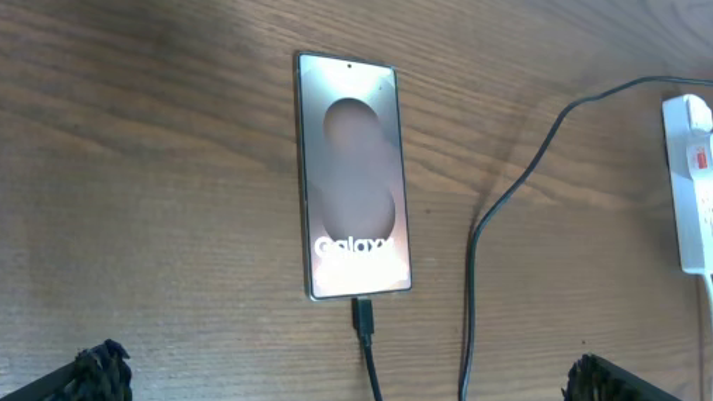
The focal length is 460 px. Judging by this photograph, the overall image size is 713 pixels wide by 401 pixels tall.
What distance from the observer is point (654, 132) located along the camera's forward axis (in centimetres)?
53.3

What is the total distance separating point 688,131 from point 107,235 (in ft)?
1.93

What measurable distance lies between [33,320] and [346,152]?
201 mm

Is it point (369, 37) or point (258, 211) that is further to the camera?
point (369, 37)

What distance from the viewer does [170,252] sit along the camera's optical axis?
250 millimetres

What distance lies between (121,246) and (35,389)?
18.2 centimetres

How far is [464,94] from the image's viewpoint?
0.39 meters

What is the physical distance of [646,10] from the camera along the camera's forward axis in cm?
56.9

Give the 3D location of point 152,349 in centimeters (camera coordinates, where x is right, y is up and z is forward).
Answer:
(-10.9, -8.0, 23.8)

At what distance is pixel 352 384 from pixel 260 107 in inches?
7.40

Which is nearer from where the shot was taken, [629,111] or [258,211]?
[258,211]

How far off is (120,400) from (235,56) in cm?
23.7

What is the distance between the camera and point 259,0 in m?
0.30

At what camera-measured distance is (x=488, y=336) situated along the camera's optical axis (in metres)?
0.36

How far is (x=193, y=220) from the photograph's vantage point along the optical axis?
0.26 meters

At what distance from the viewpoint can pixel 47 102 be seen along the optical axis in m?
0.23

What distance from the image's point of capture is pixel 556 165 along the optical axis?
43.1 centimetres

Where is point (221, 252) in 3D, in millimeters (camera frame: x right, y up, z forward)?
(-79, -31, 265)

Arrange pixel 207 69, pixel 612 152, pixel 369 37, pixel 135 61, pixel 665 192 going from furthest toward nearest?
1. pixel 665 192
2. pixel 612 152
3. pixel 369 37
4. pixel 207 69
5. pixel 135 61

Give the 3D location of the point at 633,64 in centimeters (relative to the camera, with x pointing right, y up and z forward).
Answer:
(31.8, 15.6, 53.3)

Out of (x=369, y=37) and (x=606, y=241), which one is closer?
(x=369, y=37)

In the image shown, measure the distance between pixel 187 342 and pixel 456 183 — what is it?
22.8 cm

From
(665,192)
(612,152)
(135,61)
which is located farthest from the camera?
(665,192)
